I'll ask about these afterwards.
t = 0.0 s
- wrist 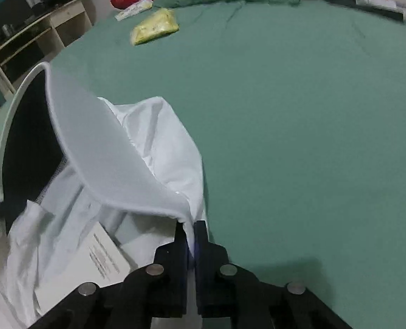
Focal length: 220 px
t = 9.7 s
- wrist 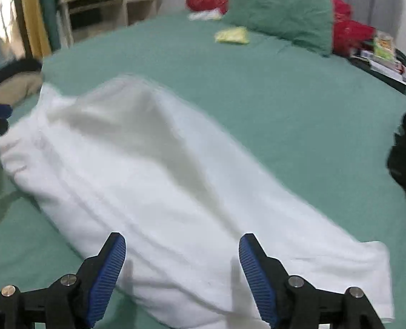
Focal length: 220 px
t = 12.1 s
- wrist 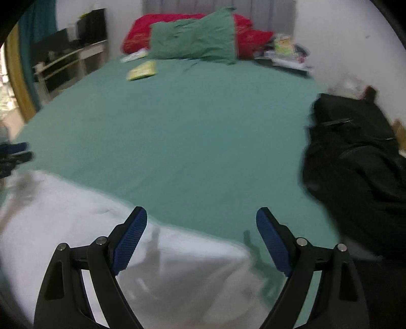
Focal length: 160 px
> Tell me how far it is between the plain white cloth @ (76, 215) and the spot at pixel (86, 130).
Around 238 mm, point to point.
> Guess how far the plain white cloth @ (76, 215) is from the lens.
Around 162 mm.
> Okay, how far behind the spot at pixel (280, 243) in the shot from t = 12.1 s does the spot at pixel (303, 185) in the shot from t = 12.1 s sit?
It's 148 mm deeper.
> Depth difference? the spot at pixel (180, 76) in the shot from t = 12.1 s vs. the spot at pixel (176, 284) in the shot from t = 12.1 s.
395 mm.
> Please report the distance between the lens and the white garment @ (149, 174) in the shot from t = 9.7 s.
198 mm.
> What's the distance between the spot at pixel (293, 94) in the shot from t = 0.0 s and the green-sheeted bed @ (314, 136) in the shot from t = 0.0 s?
~64 mm
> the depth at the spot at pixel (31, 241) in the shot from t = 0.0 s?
Roughly 141 mm.
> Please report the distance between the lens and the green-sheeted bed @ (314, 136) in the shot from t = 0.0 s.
The green-sheeted bed @ (314, 136) in the shot from t = 0.0 s sits about 172 mm away.
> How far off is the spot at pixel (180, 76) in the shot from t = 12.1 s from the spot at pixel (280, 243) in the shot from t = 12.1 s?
Around 613 mm.
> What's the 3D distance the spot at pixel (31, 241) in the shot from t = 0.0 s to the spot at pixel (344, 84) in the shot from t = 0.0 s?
~375 mm
